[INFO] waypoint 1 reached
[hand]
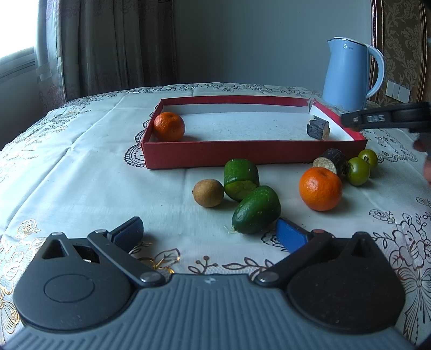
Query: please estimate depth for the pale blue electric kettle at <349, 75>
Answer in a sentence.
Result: The depth of the pale blue electric kettle at <349, 75> is 17.3 in.
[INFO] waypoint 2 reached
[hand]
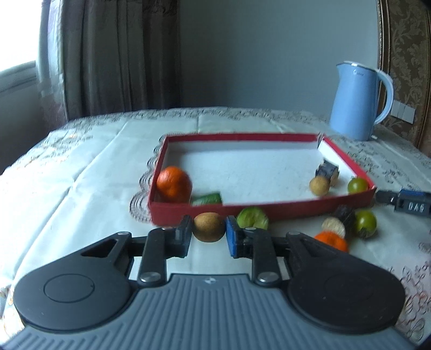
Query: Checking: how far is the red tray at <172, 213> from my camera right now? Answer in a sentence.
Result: The distance between the lens and the red tray at <172, 213> is 8.0 in.
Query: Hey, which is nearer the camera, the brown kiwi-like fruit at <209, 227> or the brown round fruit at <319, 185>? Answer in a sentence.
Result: Between the brown kiwi-like fruit at <209, 227> and the brown round fruit at <319, 185>, the one that comes first in depth is the brown kiwi-like fruit.
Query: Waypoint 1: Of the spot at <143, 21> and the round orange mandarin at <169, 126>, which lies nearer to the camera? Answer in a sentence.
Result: In the comparison between the spot at <143, 21> and the round orange mandarin at <169, 126>, the closer to the camera is the round orange mandarin at <169, 126>.
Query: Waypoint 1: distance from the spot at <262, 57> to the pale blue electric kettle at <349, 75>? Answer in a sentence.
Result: Between the spot at <262, 57> and the pale blue electric kettle at <349, 75>, the distance is 30.2 in.
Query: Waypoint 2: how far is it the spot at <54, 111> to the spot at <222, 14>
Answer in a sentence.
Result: The distance of the spot at <54, 111> from the spot at <222, 14> is about 42.7 in.
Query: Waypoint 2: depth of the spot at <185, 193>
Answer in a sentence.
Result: Relative to the camera, the spot at <185, 193> sits at a depth of 9.0 in.
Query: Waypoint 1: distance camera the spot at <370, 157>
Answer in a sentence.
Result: Seen from the camera, the spot at <370, 157> lies at a depth of 8.1 in.
